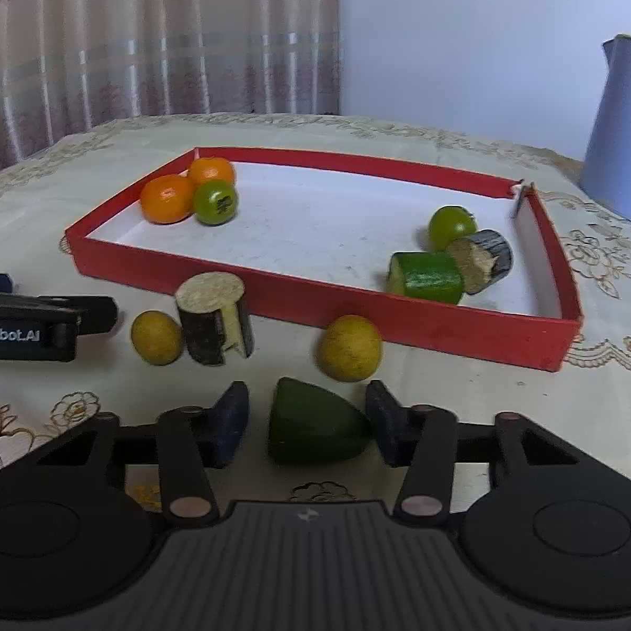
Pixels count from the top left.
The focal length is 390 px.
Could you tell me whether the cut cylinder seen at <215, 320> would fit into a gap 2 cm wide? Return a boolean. False
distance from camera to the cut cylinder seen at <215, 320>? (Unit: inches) 6.7 in.
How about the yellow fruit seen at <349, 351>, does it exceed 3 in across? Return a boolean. False
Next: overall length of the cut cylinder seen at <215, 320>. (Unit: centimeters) 4.5 cm.
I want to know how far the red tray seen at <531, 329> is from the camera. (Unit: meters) 0.162 m.
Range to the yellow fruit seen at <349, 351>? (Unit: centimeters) 16.5 cm.
